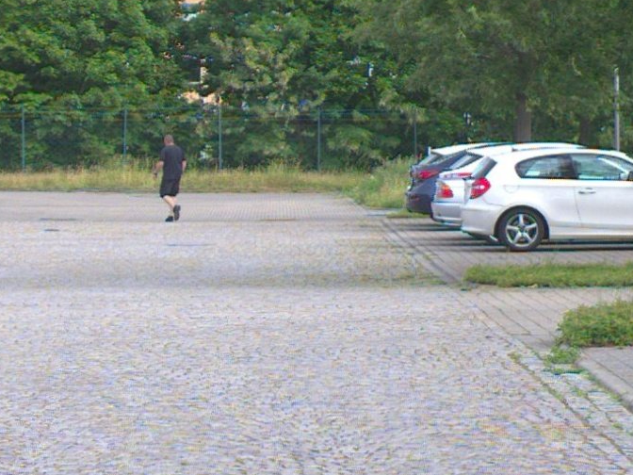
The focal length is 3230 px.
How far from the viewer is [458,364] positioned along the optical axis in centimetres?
2216

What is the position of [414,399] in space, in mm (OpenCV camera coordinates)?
(585, 957, 19212)

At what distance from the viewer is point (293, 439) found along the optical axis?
54.5 feet

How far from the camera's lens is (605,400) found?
19143 mm

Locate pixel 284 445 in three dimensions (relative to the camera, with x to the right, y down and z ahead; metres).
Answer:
(-0.16, 1.05, 16.42)

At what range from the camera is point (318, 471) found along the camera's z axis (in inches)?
591

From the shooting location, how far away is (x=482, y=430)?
17.2 metres

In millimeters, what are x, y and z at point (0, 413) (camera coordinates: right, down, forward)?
(-1821, 1005, 18590)

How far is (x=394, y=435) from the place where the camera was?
16979mm

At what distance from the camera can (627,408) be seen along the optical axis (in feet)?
60.8

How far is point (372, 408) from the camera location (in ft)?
60.7

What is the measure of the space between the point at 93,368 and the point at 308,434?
5.04 m

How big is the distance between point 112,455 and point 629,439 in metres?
2.76

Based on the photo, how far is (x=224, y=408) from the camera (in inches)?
732
